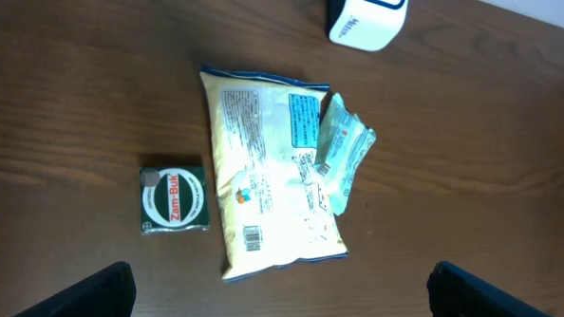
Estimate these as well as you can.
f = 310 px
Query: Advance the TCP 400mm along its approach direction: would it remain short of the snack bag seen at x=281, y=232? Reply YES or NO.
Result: NO
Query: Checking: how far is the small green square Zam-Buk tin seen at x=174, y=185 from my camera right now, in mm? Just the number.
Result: 294
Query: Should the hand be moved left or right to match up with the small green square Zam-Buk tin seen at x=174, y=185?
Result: left
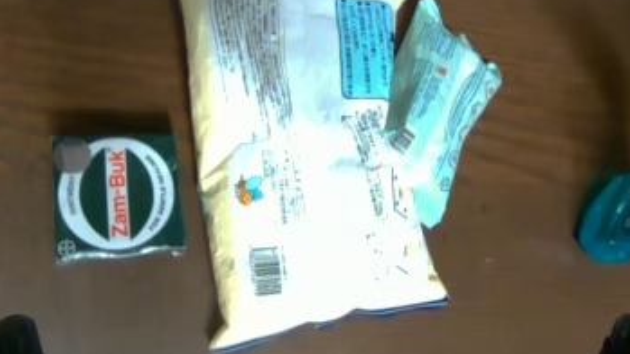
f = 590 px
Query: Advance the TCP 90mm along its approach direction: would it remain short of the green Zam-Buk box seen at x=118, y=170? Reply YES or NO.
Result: YES
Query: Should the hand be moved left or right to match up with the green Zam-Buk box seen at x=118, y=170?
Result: left
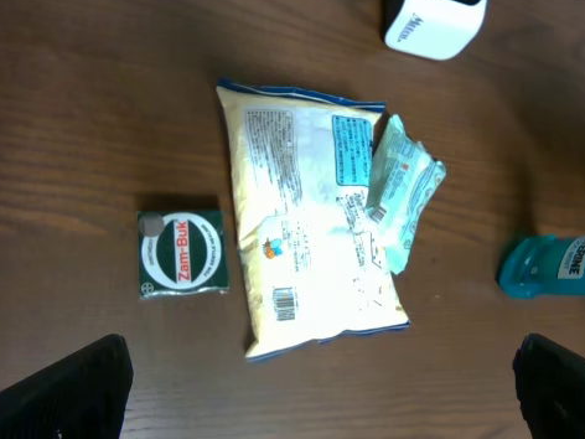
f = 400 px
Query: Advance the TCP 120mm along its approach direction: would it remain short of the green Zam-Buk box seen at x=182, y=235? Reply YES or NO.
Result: YES
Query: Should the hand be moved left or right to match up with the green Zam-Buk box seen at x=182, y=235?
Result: left
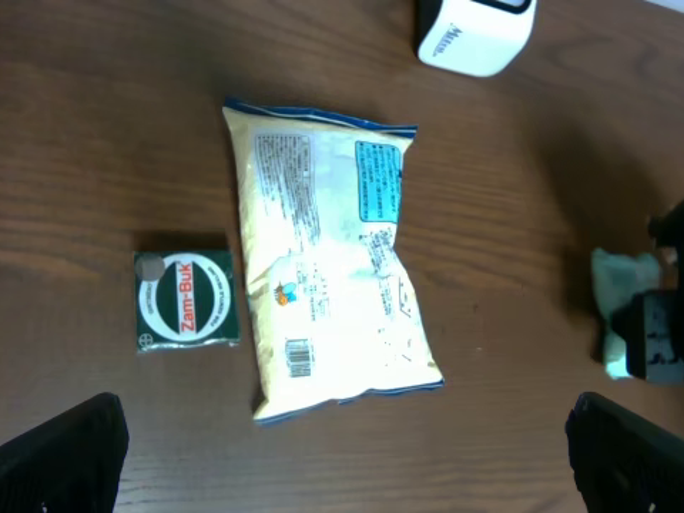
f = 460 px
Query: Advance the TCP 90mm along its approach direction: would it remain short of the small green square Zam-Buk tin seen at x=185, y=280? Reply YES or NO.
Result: YES
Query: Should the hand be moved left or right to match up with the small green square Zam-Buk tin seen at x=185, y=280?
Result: left
